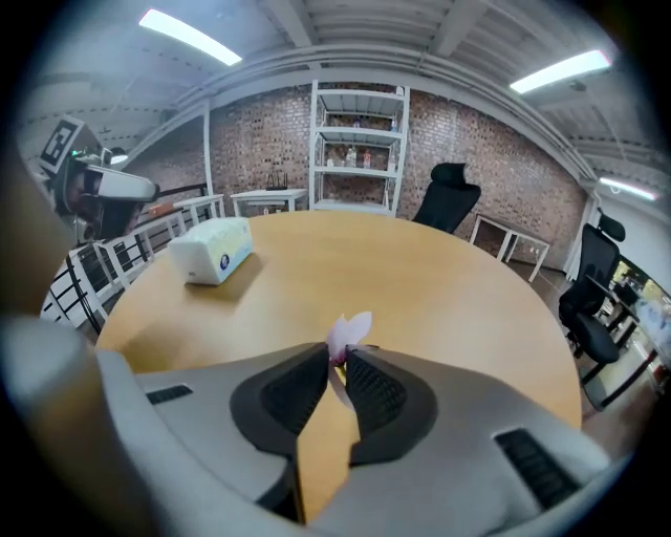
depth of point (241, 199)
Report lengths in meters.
approx. 1.613m
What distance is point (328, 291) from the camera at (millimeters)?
approx. 241mm
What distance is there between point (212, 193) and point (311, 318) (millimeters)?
approx. 3490mm
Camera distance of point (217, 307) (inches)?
approx. 7.7in
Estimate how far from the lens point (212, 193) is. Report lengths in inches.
approx. 93.7in
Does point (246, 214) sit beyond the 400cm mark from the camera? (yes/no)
no
